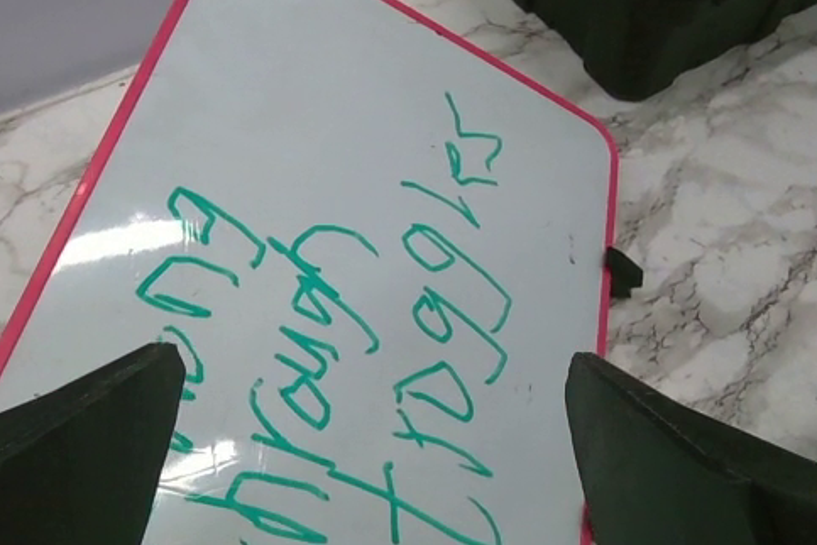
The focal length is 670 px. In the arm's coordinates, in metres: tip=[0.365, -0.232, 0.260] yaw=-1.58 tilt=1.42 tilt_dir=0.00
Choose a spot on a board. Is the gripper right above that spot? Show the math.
Board: pixel (330, 200)
Where the gripper would land: (394, 519)
Offset right in the picture ≈ -0.029 m
Offset up in the picture ≈ 0.142 m
Picture right, in the arm's axes = (cos(yaw), sin(yaw)) = (cos(-1.58), sin(-1.58)) = (-0.009, -1.000)
Picture up, in the arm's axes = (-sin(yaw), cos(yaw)) = (1.000, -0.009)
Move = offset right · picture right + offset up · picture up = -0.029 · (-0.009, -1.000) + 0.142 · (1.000, -0.009) = (0.142, 0.028) m
Goal = tip + move = (0.365, -0.232) + (0.142, 0.028) = (0.507, -0.204) m
Length of the move = √(0.142² + 0.028²) = 0.145 m
Lined up (within 0.02 m)? 0.145 ≥ 0.02, so no
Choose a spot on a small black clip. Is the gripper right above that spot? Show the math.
Small black clip: pixel (628, 276)
Where the gripper would land: (394, 519)
Offset right in the picture ≈ 0.139 m
Offset up in the picture ≈ 0.149 m
Picture right, in the arm's axes = (cos(yaw), sin(yaw)) = (cos(-1.58), sin(-1.58)) = (-0.009, -1.000)
Picture up, in the arm's axes = (-sin(yaw), cos(yaw)) = (1.000, -0.009)
Move = offset right · picture right + offset up · picture up = 0.139 · (-0.009, -1.000) + 0.149 · (1.000, -0.009) = (0.148, -0.140) m
Goal = tip + move = (0.365, -0.232) + (0.148, -0.140) = (0.513, -0.372) m
Length of the move = √(0.148² + (-0.140)²) = 0.204 m
Lined up (within 0.02 m)? 0.204 ≥ 0.02, so no
